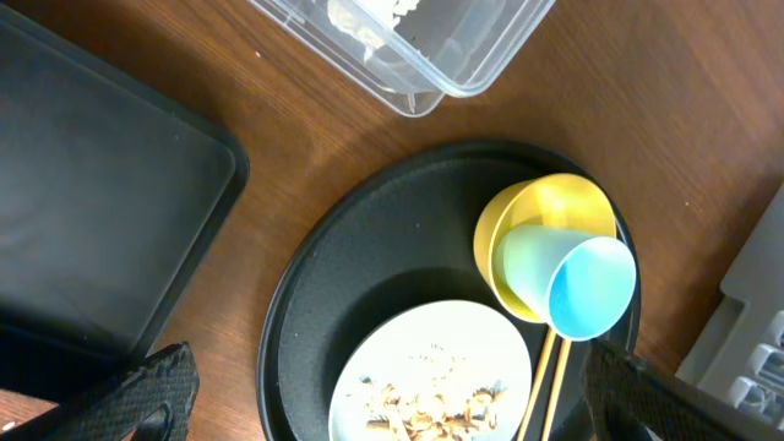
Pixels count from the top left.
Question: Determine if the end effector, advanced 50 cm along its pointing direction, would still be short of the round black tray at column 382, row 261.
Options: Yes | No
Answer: No

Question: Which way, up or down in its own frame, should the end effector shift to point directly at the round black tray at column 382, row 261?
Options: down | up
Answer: down

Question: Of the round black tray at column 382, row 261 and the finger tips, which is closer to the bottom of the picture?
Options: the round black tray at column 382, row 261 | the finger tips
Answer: the finger tips

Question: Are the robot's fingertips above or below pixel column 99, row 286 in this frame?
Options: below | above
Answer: below

